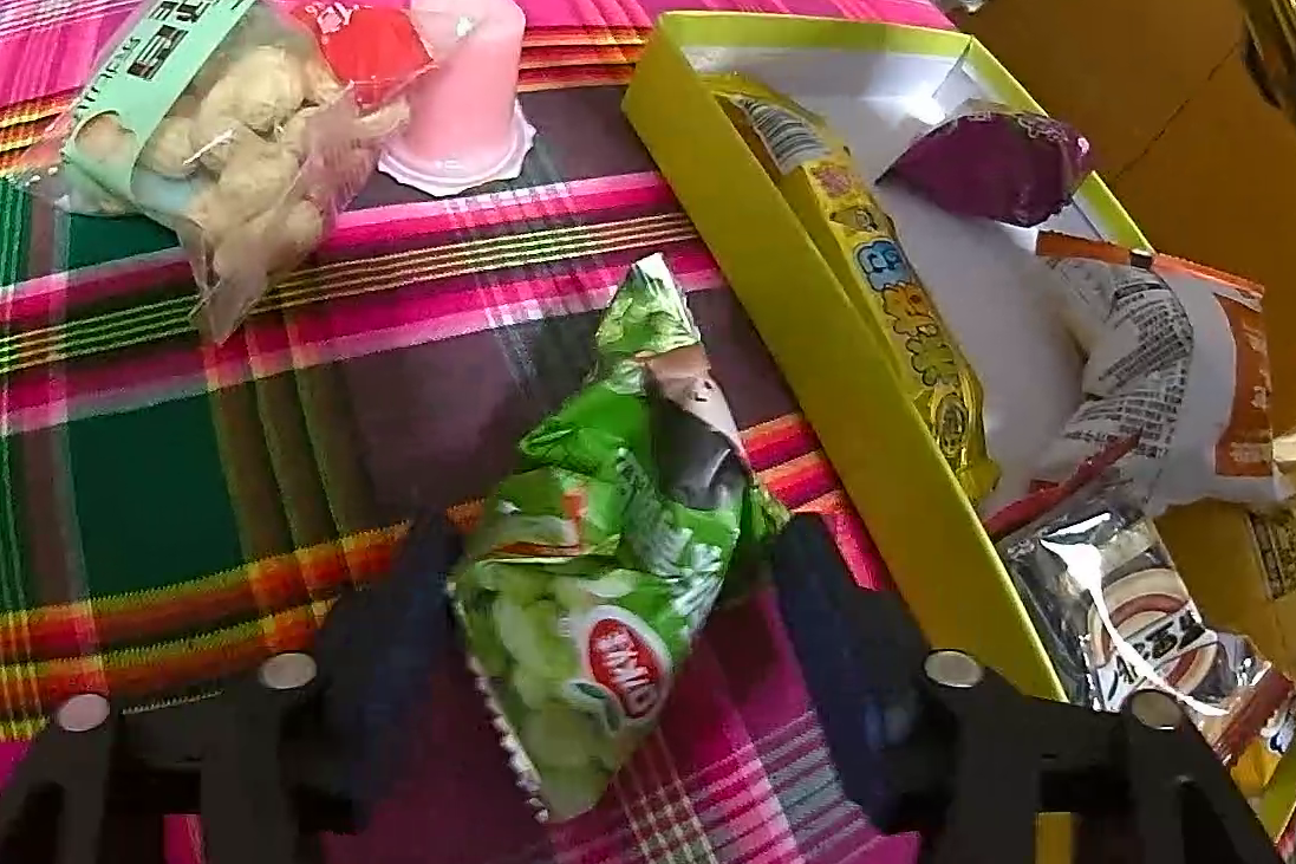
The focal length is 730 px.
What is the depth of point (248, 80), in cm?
11.7
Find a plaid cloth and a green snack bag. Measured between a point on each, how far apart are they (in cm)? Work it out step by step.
Plaid cloth: at (15, 551), depth ≈ 9.9 cm
Green snack bag: at (587, 583), depth ≈ 10.0 cm
Gap across the image ≈ 10.9 cm
Depth gap = 10.0 − 9.9 = 0.1 cm
Distance = √(gap across the image² + depth gap²) = √(10.9² + 0.1²) = 10.9 cm
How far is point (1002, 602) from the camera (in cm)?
11.5
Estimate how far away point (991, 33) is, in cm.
86.7
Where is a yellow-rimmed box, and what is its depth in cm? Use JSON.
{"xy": [927, 534], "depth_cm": 13.1}
